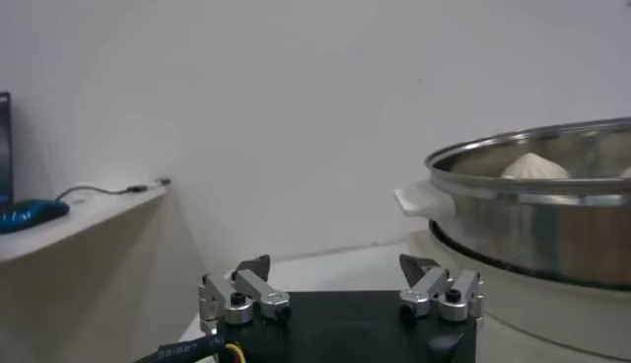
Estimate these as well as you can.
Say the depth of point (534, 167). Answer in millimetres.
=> Around 374 mm
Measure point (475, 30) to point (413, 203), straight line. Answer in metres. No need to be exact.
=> Around 0.46 m
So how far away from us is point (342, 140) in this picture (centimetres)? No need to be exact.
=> Around 65 cm
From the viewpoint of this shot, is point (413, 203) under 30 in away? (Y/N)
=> Y
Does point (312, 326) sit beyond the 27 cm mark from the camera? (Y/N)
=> N
